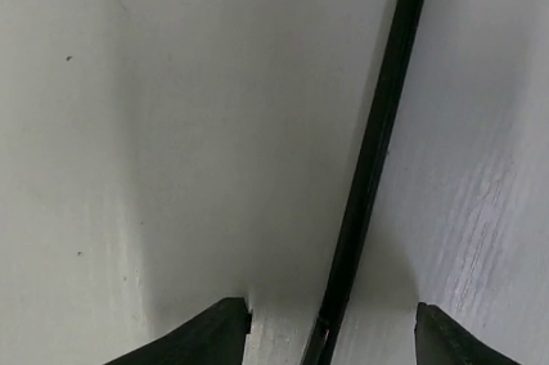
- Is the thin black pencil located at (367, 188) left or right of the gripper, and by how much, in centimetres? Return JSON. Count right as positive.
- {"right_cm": 1.1}
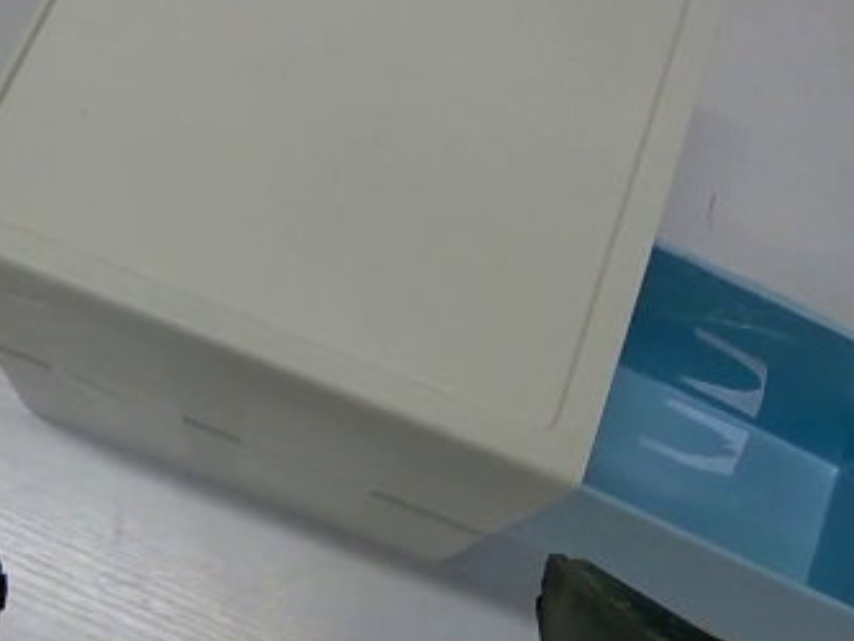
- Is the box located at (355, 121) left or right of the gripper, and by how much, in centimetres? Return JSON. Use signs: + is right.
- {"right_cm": 1.8}
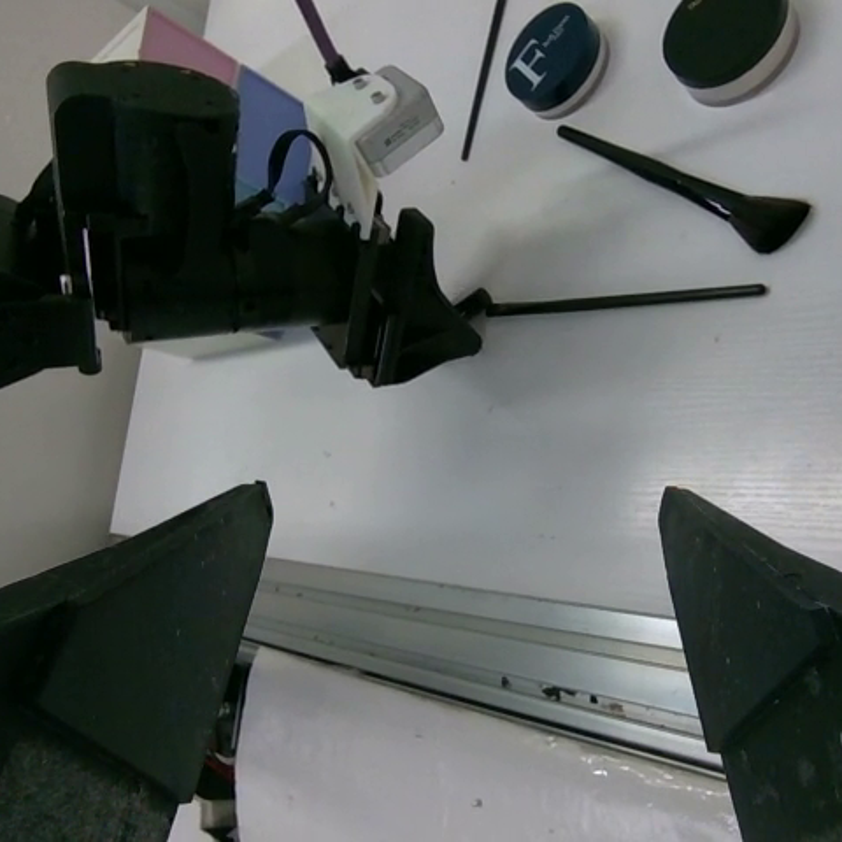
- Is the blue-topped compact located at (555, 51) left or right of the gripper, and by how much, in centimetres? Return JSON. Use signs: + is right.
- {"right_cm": 4.5}
